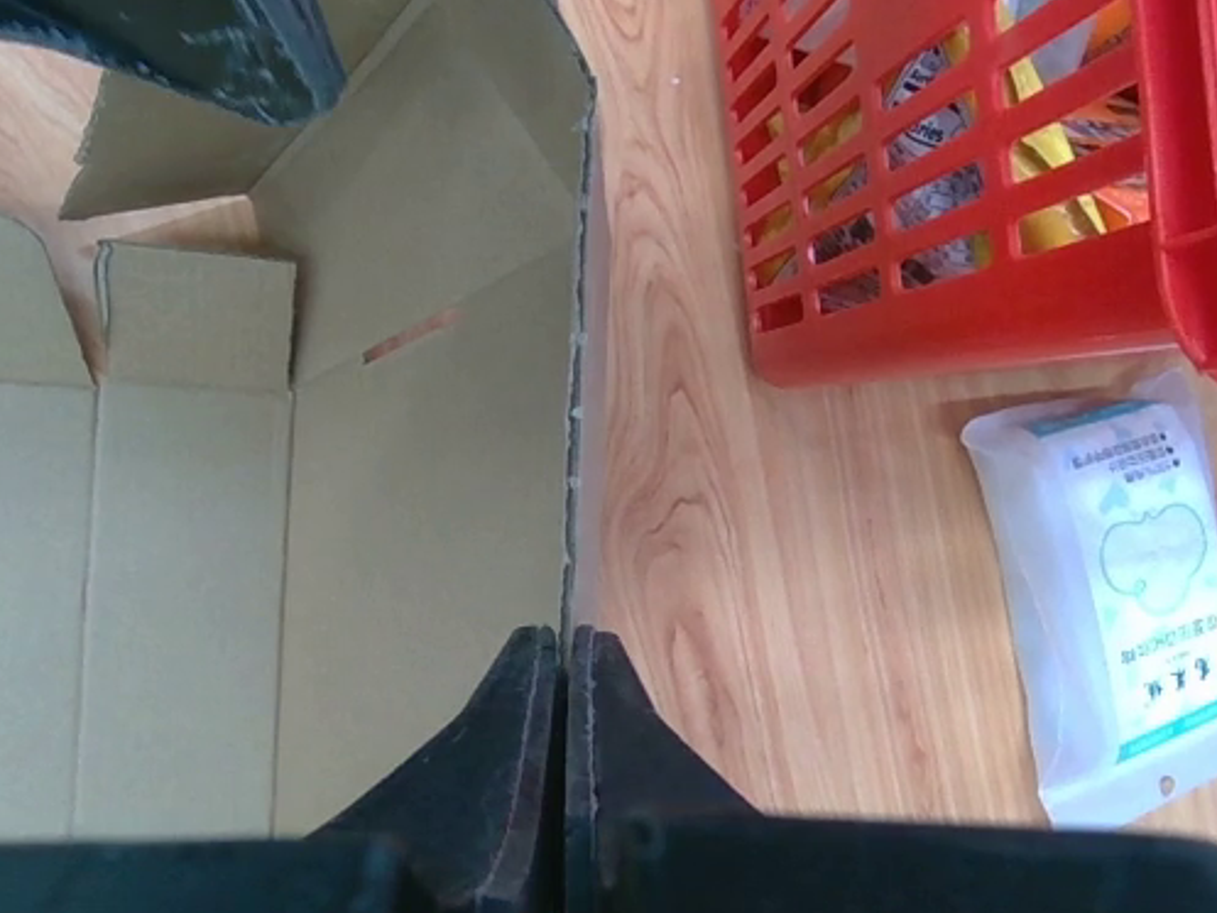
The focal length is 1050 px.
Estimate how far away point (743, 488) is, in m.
0.382
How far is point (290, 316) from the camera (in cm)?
32.6
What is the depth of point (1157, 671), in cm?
37.8
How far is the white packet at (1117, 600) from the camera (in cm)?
40.6
